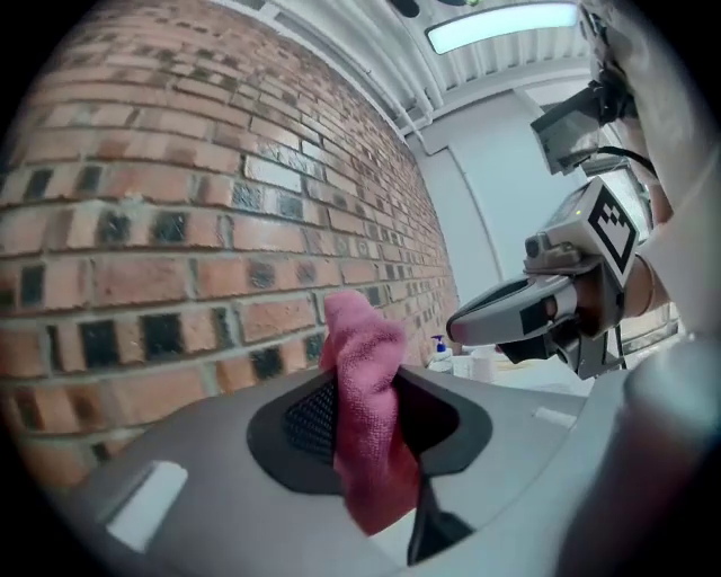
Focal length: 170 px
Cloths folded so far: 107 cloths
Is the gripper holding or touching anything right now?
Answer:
Yes, a pink cloth is between its dark jaws.
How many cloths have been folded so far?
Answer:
107 cloths
Need the closer of the cloth at [361, 338] and the surface at [501, 263] to the camera. Reply in plain English.
Answer:
The cloth at [361, 338] is nearer.
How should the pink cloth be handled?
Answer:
Pinch a fold and lift gently.
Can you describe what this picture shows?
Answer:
A fisheye view beside a brick wall shows a gripper with a pink cloth, with another handheld device and a bottle with a blue top to the right.
